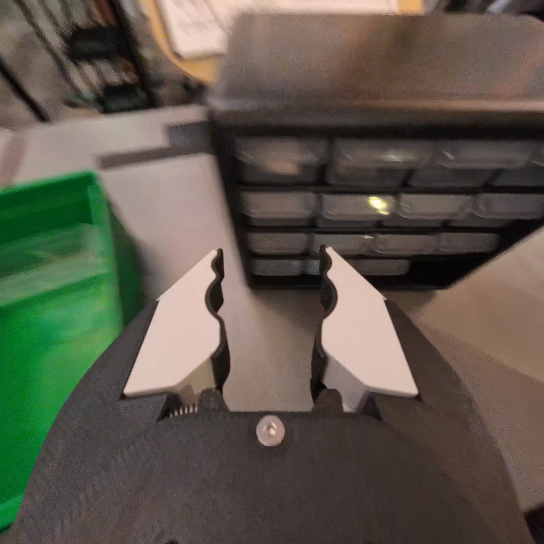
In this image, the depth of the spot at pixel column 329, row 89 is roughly 12 cm.
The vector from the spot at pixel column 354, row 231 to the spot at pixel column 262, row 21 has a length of 17 cm.
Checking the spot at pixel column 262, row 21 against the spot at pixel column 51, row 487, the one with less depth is the spot at pixel column 51, row 487.
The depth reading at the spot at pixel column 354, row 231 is 21 cm.
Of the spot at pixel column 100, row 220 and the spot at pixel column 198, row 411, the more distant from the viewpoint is the spot at pixel column 100, row 220.
